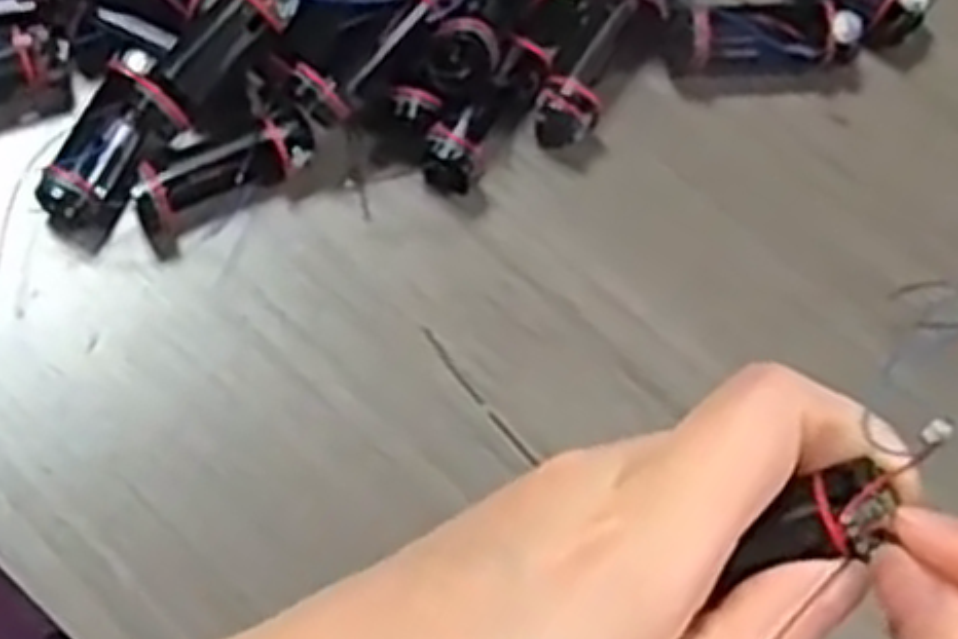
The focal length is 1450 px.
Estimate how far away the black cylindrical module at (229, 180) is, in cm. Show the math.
Opposite edges: (139, 225), (310, 122)
True size ≈ 5.2 cm
Apparent size = √((310 - 139)² + (225 - 122)²) = 200 px
Distance = focal length · true size / apparent size = 1450 · 5.2 / 200 = 37.7 cm
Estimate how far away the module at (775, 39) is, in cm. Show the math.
Opposite edges: (663, 41), (864, 39)
True size ≈ 5.3 cm
Apparent size = √((864 - 663)² + (41 - 39)²) = 201 px
Distance = focal length · true size / apparent size = 1450 · 5.3 / 201 = 38.2 cm
